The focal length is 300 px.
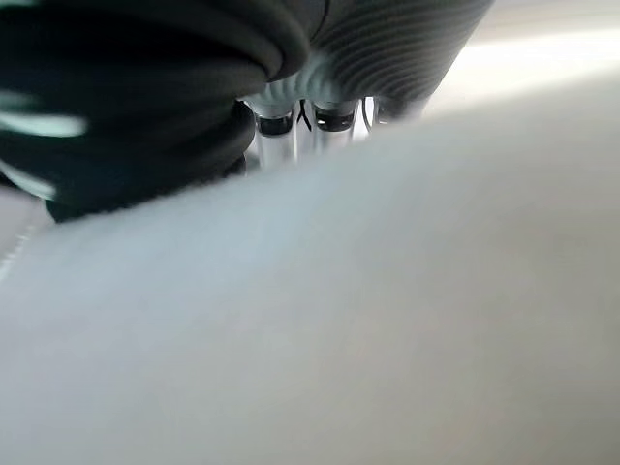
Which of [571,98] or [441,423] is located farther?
[571,98]

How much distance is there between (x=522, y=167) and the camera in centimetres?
6.7

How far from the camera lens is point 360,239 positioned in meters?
0.06

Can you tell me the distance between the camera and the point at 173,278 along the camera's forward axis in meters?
0.06

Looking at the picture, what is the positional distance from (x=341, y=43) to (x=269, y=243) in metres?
0.04

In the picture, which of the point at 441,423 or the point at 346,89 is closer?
the point at 441,423

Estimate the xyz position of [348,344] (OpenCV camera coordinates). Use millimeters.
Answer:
(10, 18, 56)

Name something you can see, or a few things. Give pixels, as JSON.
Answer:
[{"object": "cloth", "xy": [368, 321]}]

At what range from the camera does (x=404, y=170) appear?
0.07m

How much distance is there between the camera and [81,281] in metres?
0.06

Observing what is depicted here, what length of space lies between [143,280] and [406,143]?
6.5cm

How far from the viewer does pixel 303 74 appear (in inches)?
2.63

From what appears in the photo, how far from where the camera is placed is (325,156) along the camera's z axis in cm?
7.4

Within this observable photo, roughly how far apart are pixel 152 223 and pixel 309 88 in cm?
4.7

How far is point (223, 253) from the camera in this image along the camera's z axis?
6.3cm

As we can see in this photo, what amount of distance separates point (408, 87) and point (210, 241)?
0.192 ft

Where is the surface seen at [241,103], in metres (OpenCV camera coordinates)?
(-0.010, -0.027, 0.057)
